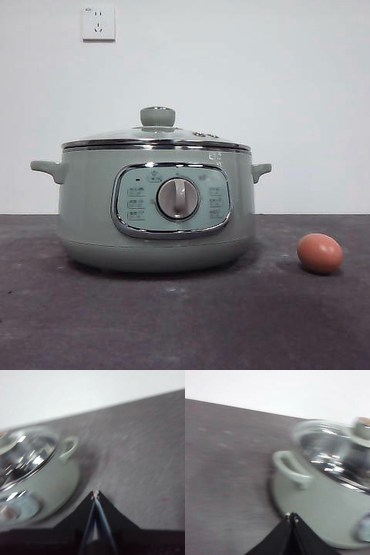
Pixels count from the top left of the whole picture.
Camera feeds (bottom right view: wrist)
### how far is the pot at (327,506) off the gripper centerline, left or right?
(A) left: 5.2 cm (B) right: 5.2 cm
(B)

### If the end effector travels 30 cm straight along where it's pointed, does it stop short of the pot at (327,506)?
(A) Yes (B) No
(B)

